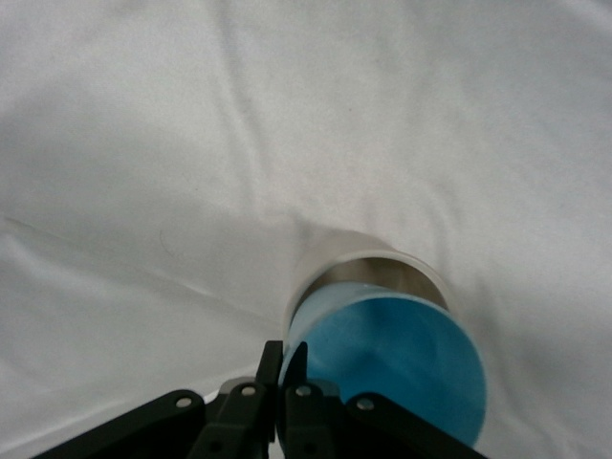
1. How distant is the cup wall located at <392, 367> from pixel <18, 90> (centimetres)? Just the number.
29.7
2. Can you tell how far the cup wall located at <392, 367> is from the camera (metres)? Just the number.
0.198
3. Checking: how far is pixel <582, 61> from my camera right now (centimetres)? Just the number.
26.2
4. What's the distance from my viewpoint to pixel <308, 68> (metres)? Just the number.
0.255
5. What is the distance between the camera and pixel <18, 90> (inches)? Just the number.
9.7
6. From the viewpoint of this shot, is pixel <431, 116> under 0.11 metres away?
no
